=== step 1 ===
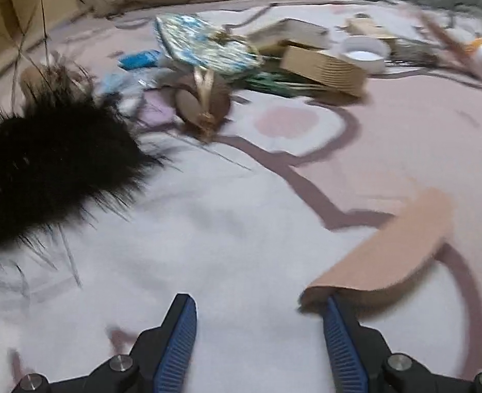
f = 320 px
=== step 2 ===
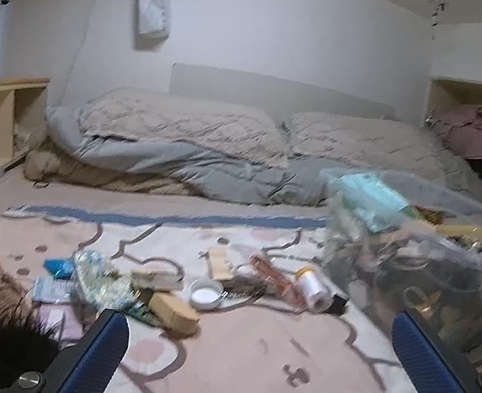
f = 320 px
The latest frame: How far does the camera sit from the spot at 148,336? 37.0 cm
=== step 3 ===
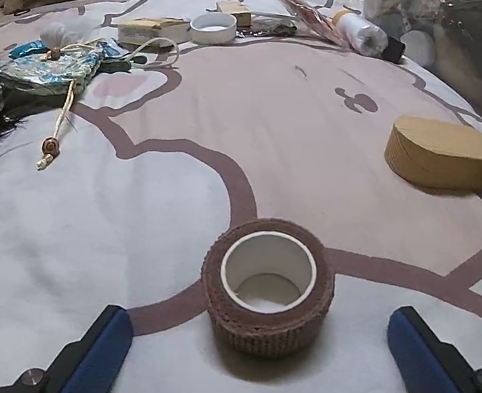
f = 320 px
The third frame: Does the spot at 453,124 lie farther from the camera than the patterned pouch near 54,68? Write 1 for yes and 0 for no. 0
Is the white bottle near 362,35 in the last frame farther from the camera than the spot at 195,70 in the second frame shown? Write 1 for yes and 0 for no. 0
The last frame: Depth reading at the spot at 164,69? 25.4 cm
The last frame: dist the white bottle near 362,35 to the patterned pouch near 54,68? 31.6 cm
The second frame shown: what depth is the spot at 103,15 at 110.8 cm
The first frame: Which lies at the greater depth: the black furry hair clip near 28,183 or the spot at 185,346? the black furry hair clip near 28,183
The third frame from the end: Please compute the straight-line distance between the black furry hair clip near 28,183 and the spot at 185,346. 13.6 cm
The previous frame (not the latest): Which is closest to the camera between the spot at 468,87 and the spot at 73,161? the spot at 73,161
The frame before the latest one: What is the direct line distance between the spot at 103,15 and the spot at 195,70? 50.0 cm
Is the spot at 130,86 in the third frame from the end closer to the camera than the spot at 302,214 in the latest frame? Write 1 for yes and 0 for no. 0
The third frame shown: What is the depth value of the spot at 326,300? 8.2 cm
